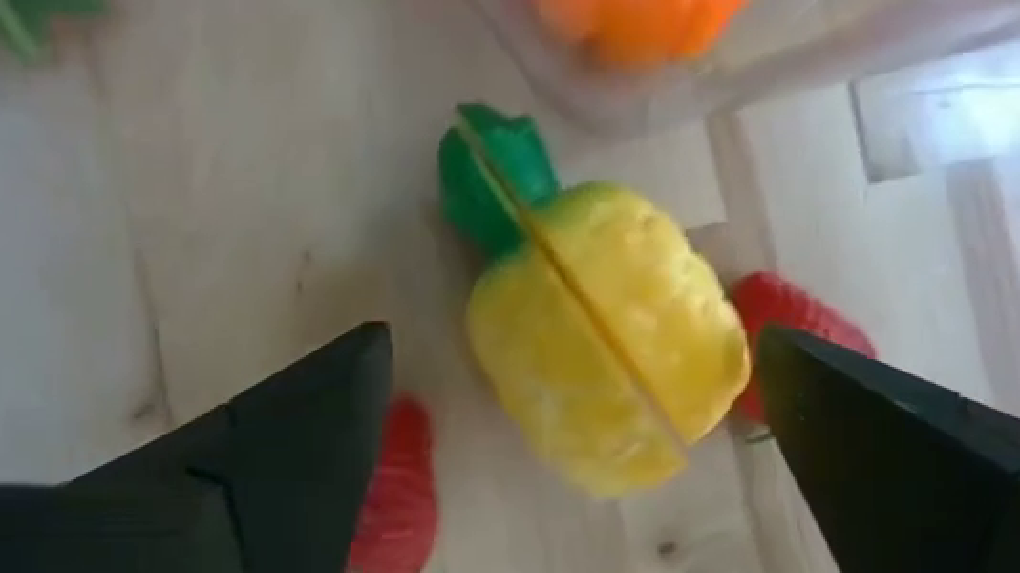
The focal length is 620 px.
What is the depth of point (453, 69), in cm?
14.3
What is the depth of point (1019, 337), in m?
0.176
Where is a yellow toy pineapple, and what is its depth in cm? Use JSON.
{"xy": [604, 331], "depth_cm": 10.6}
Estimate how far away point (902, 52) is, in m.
0.171
